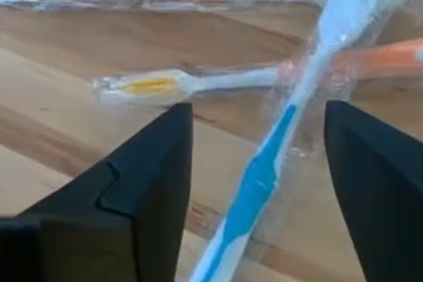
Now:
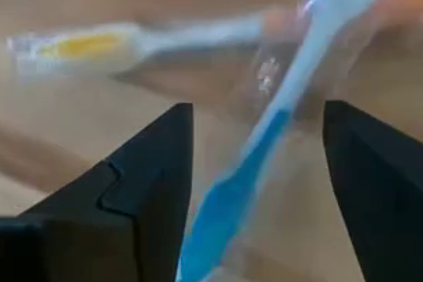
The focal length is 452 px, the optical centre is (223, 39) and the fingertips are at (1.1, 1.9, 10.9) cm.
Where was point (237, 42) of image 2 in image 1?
[257, 84]
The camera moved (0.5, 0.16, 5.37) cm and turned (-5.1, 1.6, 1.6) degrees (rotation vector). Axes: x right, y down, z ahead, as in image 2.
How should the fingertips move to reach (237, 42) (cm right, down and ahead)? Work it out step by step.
Same point in image 1: (257, 84)
Lens distortion: small
With the camera's turn undone = (257, 84) rotated by (5.1, -1.6, -1.6) degrees = (245, 43)
Shift in x = 245 - 237 = 8 px, too small to triangulate
Depth by eye ≈ 12.4 cm
Right of the camera = (x - centre x) · depth / focal length = (237 - 223) · 12.4 / 452 = 0.4 cm
Down from the camera = (y - centre y) · depth / focal length = (42 - 39) · 12.4 / 452 = 0.1 cm
From the fingertips = (right, down, depth) - fingertips = (0.4, 0.1, 12.4) - (1.1, 1.9, 10.9) = (-0.7, -1.8, 1.5) cm
Is that point where the fingertips would close? no
